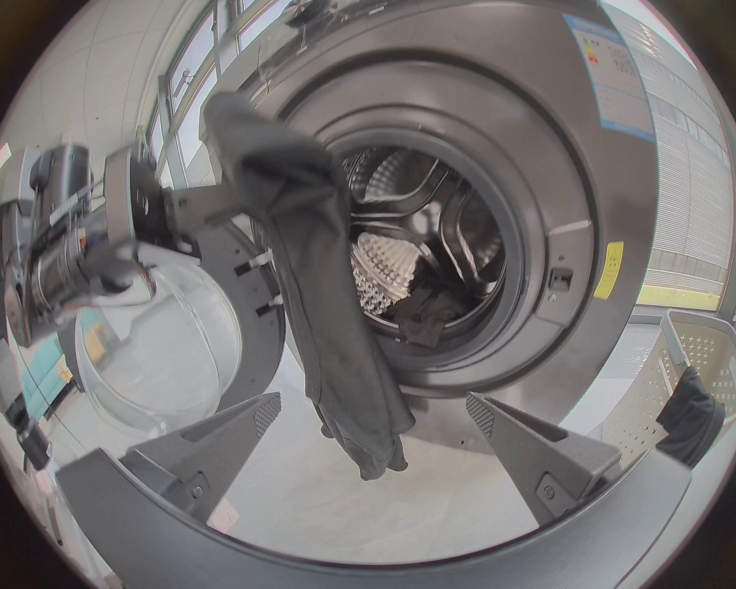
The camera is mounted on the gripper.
<question>Camera-to-point 201,347 range? (in inches) No need to be exact.</question>
<answer>Approximately 8 in.</answer>
<question>depth of point 422,248
(in inches) No need to be exact.</question>
<answer>Approximately 19 in.</answer>
<question>Could you check which is nearer to the camera, point 327,145 or point 216,283?</question>
<answer>Point 327,145.</answer>
<question>How far back from the lens is point 465,196? (in inches) No need to be exact.</question>
<answer>Approximately 15 in.</answer>
<question>Tell me the distance between the camera and point 462,222. (in inches) No need to be exact.</question>
<answer>Approximately 16 in.</answer>
<question>Has point 326,446 got more than 40 in of space between it and the camera? True or false?</question>
<answer>False.</answer>
<question>If you stretched a string from point 465,196 straight to point 216,283, how long would it be? (in inches) No need to be exact.</question>
<answer>Approximately 20 in.</answer>
